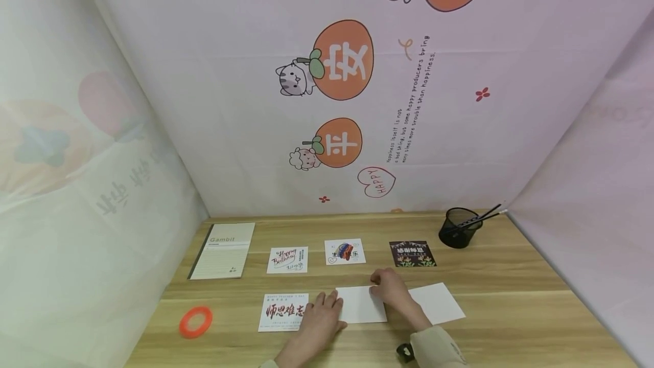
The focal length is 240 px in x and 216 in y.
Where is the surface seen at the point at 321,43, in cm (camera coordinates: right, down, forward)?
(0.2, -30.1, 47.0)

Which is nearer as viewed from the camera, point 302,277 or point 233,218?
point 302,277

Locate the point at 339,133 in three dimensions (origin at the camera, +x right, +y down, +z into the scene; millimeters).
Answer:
(46, -140, 611)

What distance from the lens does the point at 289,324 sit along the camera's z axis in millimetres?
548

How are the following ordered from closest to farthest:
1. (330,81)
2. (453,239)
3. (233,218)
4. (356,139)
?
1. (330,81)
2. (356,139)
3. (453,239)
4. (233,218)

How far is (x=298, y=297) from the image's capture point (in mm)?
598

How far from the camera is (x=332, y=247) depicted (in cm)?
71.5

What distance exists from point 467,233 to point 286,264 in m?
0.53

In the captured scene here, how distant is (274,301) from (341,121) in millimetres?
513

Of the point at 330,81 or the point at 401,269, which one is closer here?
the point at 330,81

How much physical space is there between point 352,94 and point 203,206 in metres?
0.62

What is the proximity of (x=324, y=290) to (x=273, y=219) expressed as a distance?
0.32m

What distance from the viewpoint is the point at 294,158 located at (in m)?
0.66

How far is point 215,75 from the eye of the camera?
1.650 ft

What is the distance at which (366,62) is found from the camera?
0.49 metres

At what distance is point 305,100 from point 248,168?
0.28 meters

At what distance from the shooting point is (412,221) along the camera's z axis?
786mm

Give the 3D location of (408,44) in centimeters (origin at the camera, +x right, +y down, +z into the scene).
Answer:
(16.8, -29.7, 46.6)

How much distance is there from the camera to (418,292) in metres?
0.58

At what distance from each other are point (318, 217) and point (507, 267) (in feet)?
1.80

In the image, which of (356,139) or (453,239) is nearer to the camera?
(356,139)

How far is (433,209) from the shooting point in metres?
0.82

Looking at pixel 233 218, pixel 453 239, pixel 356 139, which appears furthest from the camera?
pixel 233 218
